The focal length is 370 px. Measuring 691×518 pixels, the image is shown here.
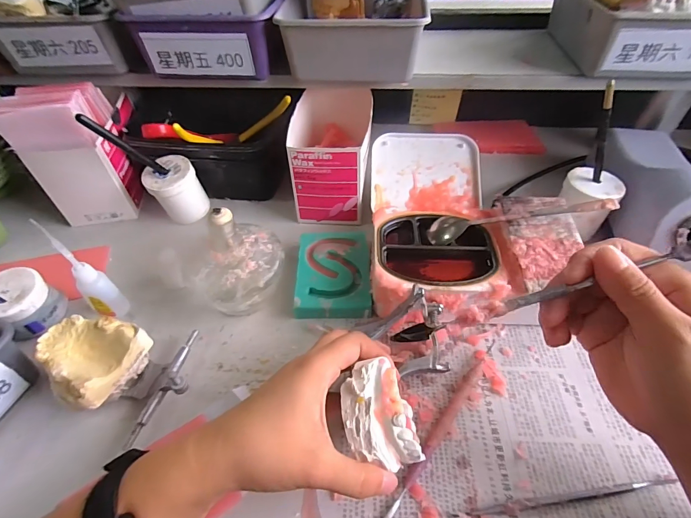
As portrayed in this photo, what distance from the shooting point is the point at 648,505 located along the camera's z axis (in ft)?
0.845

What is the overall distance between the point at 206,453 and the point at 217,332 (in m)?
0.165

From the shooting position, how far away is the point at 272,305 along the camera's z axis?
1.218ft

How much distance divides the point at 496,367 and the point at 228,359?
24.1 centimetres

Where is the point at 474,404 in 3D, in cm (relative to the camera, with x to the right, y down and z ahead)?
(10.7, 12.1, 30.5)

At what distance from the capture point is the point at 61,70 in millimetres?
453

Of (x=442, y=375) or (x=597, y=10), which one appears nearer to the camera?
(x=442, y=375)

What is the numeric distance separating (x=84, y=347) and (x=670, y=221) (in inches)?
21.14

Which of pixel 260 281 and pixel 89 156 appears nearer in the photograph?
pixel 260 281

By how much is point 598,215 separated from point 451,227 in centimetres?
16.7

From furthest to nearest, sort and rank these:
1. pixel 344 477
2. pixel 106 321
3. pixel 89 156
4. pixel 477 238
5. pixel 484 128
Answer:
pixel 484 128, pixel 89 156, pixel 477 238, pixel 106 321, pixel 344 477

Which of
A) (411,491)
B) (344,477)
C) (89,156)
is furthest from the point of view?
(89,156)

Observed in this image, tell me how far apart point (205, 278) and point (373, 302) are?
0.157 meters

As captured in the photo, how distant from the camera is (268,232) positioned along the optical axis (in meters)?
0.368

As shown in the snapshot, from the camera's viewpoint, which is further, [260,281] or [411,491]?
[260,281]

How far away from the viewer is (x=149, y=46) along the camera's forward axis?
40.5 centimetres

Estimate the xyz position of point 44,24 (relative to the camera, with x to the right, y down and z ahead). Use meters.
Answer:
(-0.332, -0.258, 0.405)

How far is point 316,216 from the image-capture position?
0.450m

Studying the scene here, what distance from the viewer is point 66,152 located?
1.321ft

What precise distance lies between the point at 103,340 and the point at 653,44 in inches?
23.25

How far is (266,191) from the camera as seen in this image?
1.604 feet

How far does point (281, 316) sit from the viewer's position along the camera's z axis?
0.365 m

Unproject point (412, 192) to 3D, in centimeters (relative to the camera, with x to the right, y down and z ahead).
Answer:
(7.8, -7.7, 42.9)
